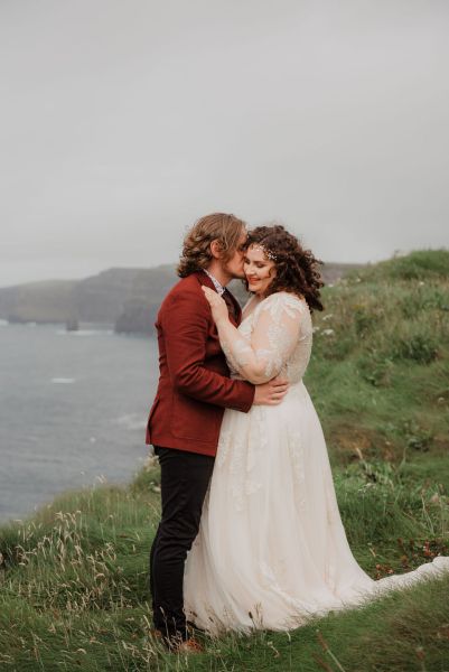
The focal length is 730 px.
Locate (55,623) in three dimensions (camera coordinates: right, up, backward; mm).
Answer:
(-1147, -1949, -4969)

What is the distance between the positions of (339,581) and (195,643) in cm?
109

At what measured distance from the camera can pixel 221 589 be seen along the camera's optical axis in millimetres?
4777

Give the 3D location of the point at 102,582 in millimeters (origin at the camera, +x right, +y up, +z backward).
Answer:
(-961, -1944, -5766)

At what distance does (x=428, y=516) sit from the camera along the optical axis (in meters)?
6.15

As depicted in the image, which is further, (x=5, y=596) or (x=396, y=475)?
(x=396, y=475)

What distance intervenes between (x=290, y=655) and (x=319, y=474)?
1.39 metres

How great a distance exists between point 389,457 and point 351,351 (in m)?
4.53

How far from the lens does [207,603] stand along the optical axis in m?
4.93

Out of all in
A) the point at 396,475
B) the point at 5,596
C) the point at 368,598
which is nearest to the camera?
the point at 368,598

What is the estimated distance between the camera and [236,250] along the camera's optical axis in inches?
194

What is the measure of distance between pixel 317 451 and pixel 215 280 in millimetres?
1394

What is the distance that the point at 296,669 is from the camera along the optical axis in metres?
3.90

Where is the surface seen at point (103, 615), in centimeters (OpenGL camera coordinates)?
(-87, -201, -527)

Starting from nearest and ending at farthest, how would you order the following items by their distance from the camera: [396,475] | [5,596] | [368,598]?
[368,598] → [5,596] → [396,475]

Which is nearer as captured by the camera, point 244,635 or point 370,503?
point 244,635

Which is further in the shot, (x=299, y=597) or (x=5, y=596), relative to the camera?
(x=5, y=596)

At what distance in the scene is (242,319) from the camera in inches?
204

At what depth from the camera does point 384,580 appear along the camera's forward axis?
491 centimetres

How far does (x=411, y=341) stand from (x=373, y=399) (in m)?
1.74

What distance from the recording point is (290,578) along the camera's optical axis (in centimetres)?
482

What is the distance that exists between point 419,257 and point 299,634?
15.6m

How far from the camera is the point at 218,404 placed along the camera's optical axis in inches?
185
